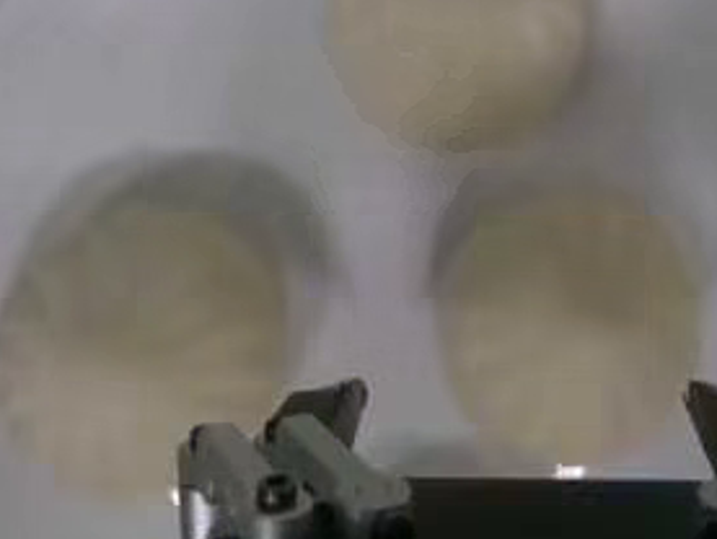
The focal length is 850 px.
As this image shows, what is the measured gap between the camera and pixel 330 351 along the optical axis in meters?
0.273

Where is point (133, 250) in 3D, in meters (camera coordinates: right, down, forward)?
(-0.064, -0.006, 0.261)

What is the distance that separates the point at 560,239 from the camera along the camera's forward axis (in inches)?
10.45

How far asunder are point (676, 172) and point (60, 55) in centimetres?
19.1

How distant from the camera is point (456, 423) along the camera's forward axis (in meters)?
0.271

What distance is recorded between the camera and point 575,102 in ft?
0.854

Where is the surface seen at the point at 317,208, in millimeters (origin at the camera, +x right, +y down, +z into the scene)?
(-12, -19, 270)

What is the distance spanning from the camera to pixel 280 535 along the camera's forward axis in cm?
14.7

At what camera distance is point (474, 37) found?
0.855ft

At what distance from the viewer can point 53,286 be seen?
0.263 metres

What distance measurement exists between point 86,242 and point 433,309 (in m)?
0.105

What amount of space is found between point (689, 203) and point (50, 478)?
21.2 centimetres

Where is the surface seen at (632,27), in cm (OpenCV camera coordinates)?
(8.7, -7.6, 25.4)

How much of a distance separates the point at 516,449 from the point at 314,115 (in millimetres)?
123

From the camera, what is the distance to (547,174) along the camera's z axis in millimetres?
264

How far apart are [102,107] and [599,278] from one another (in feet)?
0.529

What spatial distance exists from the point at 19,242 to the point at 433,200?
0.404 feet

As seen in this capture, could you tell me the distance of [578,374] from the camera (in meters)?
0.268
